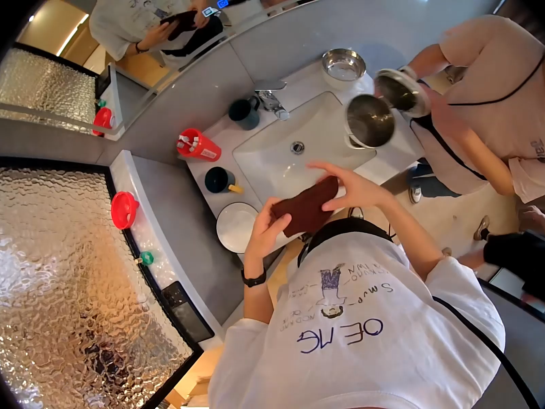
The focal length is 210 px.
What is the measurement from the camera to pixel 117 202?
0.441m

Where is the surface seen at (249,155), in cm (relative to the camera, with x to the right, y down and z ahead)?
(-8.7, -18.4, 77.1)

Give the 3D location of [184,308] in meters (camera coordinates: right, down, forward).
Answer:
(-0.217, 0.247, 0.434)

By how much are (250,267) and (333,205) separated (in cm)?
20.3

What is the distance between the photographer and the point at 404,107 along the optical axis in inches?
14.07

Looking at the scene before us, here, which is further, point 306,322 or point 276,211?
point 276,211

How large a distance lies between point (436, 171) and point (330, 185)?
54.7cm

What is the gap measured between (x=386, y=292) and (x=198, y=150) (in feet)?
2.009

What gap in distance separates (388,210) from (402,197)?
1272 millimetres

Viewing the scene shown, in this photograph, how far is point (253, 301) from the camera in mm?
415

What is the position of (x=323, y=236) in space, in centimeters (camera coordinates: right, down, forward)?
(15.1, 9.5, 60.9)

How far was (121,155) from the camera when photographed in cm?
49.3

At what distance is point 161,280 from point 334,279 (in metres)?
0.418

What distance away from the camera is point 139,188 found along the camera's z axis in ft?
1.621

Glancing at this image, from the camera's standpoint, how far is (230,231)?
72.2 cm

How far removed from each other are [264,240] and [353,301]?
0.187 metres

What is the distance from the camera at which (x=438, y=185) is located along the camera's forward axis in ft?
2.180

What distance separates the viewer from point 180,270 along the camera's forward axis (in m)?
0.480

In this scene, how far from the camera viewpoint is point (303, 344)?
0.228 m
